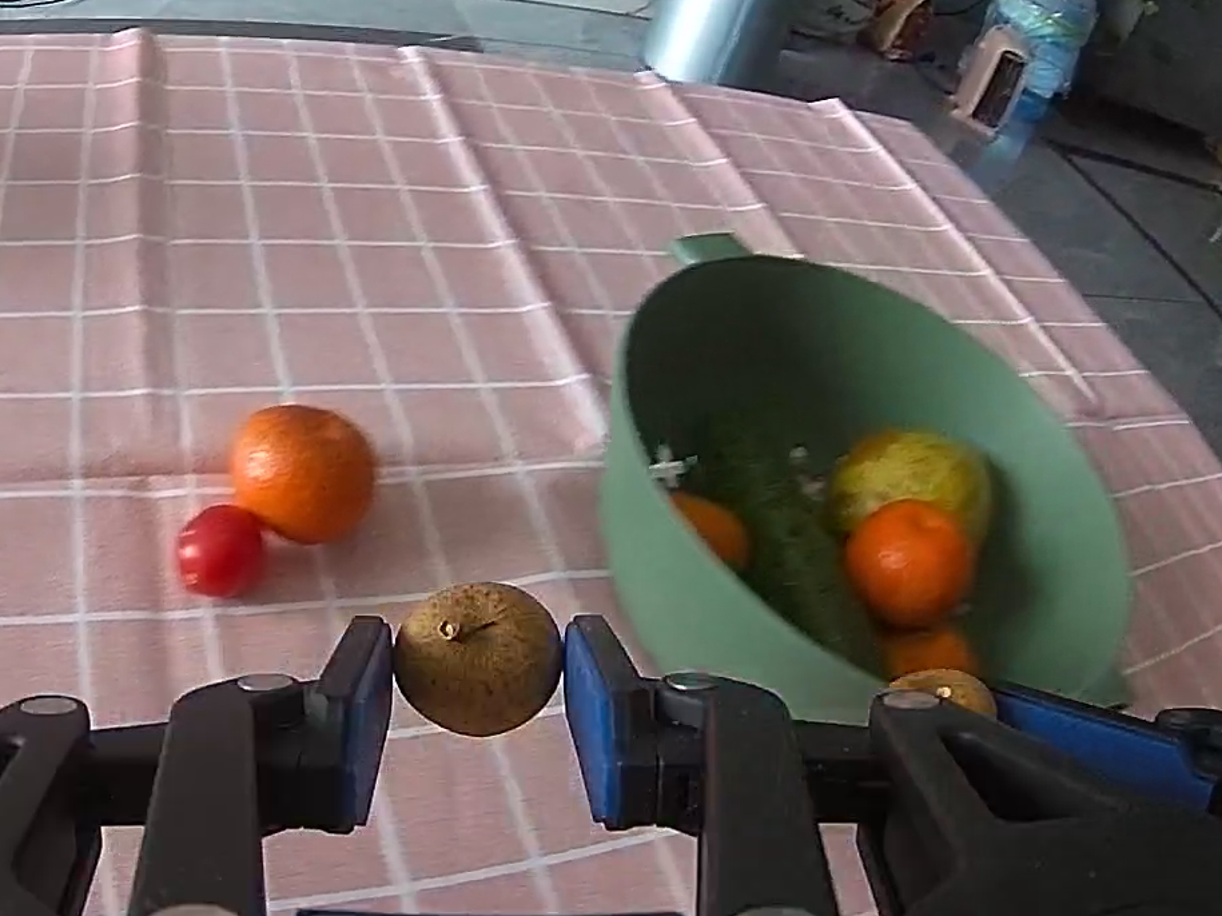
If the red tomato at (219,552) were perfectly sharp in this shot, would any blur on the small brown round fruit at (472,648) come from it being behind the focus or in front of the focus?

In front of the focus.

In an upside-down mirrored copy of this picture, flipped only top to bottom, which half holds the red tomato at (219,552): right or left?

Left.

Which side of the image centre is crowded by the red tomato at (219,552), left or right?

Left.

